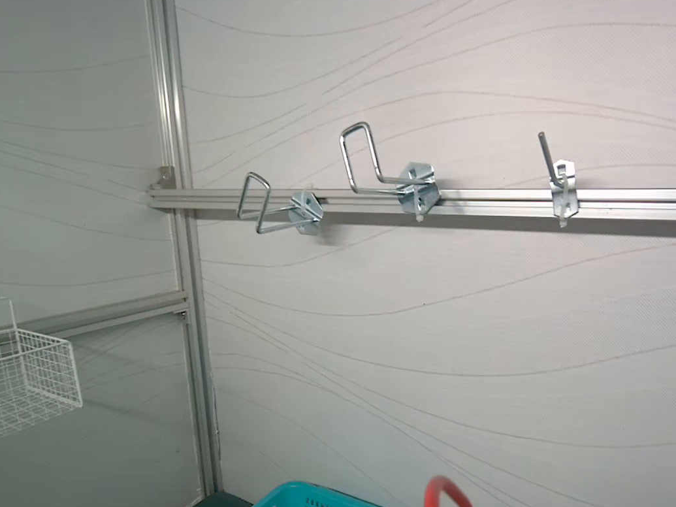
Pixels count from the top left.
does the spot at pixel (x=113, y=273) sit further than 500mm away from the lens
Yes

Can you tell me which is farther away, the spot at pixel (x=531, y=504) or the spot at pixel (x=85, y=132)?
The spot at pixel (x=85, y=132)

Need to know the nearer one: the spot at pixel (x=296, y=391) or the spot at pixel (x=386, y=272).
The spot at pixel (x=386, y=272)

